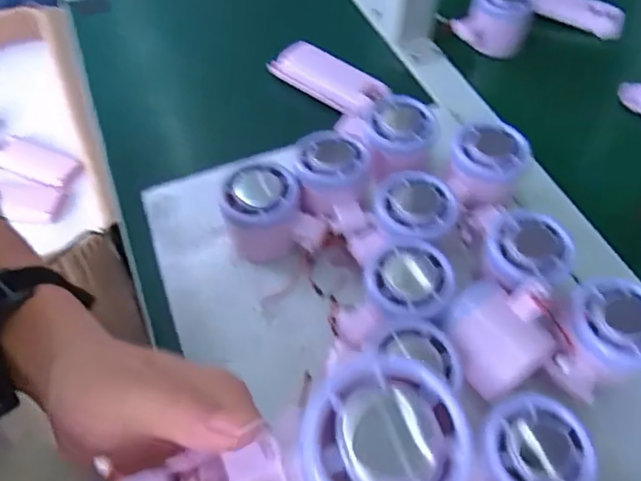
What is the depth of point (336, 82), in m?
0.53
